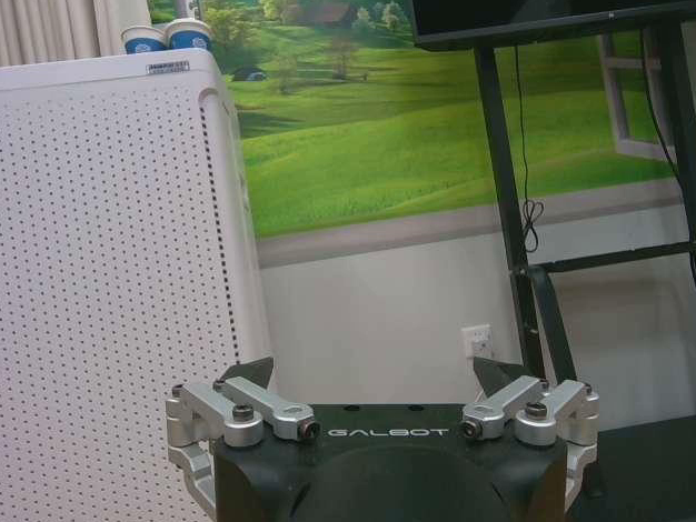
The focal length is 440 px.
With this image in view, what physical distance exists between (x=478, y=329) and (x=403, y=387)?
27.4cm

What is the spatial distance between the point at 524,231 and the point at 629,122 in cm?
50.9

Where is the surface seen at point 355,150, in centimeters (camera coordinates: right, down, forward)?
(2.1, -31.6, 125.8)

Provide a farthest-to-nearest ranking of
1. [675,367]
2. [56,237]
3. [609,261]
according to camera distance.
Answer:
[675,367]
[609,261]
[56,237]

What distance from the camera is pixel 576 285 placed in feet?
4.23

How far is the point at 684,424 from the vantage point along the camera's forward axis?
1196mm

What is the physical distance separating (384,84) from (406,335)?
728 mm

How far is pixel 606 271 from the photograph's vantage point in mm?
1291

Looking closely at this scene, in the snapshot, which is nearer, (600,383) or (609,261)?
(609,261)

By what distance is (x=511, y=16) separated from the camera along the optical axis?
105.0 cm

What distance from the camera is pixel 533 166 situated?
1294mm

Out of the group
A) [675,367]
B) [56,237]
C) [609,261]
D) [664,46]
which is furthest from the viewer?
[675,367]

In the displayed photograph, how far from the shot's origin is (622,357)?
4.239ft

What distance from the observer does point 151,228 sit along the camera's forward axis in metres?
0.73

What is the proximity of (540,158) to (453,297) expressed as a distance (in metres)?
0.49

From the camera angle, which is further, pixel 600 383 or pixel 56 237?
pixel 600 383

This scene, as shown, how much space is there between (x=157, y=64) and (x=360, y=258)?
698mm

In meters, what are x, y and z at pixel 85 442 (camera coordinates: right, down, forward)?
(-0.430, 0.297, 0.712)

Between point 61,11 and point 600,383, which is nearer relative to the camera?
point 61,11

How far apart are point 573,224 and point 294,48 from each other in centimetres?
96.8

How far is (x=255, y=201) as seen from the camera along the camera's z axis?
122.9cm

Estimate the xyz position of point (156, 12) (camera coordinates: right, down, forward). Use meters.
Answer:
(-0.538, -0.698, 1.235)

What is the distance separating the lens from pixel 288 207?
1.24 meters
